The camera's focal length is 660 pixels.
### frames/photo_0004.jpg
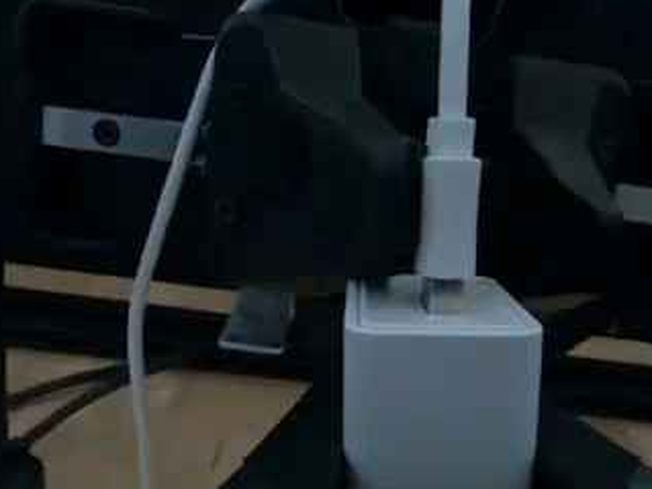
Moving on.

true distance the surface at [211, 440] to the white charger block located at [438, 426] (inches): 15.4
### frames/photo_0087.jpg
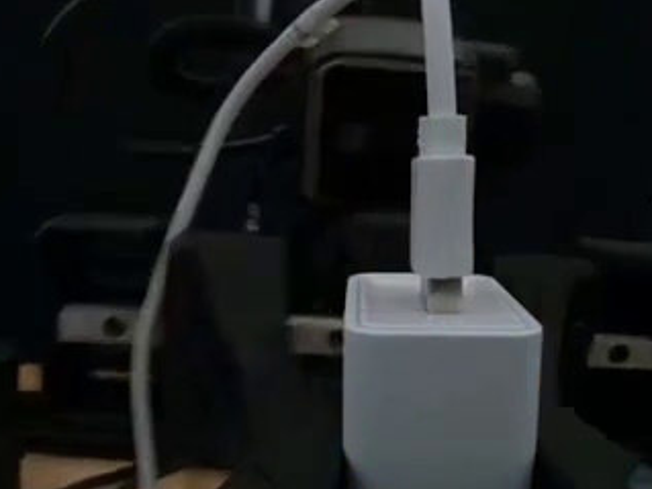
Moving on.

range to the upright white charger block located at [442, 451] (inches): 3.0
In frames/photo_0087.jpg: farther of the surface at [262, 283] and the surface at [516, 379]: surface at [262, 283]
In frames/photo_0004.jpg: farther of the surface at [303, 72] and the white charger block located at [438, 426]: surface at [303, 72]
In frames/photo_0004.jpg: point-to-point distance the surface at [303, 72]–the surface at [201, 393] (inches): 16.2
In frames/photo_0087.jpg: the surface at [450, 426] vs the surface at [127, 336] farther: surface at [127, 336]
